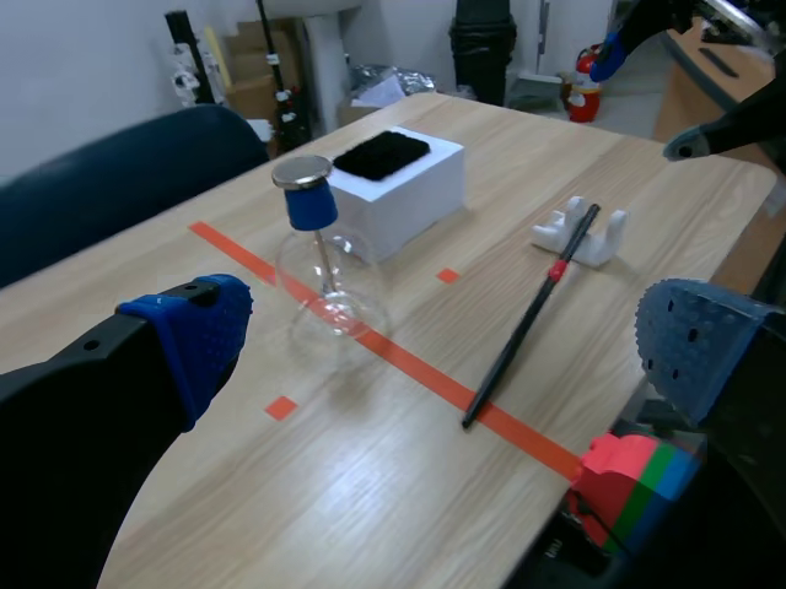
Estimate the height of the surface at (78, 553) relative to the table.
Its height is 251 millimeters.
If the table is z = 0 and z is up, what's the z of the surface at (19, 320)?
Its height is 0 millimeters.
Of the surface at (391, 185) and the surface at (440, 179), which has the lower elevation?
It's the surface at (440, 179).
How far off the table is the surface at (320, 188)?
Its height is 142 millimeters.
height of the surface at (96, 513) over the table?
Its height is 252 millimeters.
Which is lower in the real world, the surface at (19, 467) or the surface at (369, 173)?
It's the surface at (369, 173).
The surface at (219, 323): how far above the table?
Its height is 250 millimeters.
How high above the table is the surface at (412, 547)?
It's 0 millimeters up.
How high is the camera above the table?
It's 320 millimeters up.
